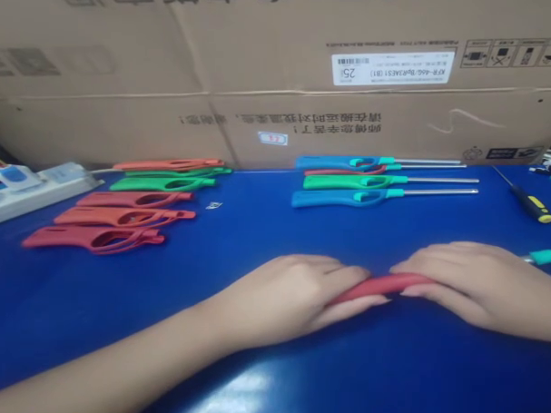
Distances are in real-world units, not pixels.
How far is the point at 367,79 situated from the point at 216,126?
0.237 metres

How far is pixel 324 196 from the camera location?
40.4 centimetres

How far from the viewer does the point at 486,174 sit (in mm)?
392

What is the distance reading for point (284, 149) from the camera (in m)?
0.464

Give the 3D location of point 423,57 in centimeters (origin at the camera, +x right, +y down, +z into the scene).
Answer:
(16.5, -22.5, 27.5)

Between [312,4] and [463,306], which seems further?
[312,4]

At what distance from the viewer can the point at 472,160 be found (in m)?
0.406

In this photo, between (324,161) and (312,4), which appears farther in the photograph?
(324,161)

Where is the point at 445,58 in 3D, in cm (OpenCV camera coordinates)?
(19.1, -22.5, 27.0)

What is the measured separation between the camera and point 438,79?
295 millimetres

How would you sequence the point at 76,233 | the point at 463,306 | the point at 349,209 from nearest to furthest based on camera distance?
the point at 463,306 < the point at 349,209 < the point at 76,233

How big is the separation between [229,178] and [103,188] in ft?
0.617

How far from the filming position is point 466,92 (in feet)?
0.993

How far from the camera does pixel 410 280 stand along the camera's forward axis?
23.7cm

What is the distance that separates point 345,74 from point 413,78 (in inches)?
3.39

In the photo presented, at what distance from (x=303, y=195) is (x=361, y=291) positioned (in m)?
0.199

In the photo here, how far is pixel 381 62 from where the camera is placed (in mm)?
294

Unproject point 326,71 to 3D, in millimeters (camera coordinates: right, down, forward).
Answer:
(57, -217, 322)

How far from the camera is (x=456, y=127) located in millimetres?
357

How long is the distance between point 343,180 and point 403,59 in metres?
0.230

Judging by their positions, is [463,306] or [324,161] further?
[324,161]

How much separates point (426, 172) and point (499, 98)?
175 mm

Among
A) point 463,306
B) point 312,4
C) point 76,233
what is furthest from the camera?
point 76,233
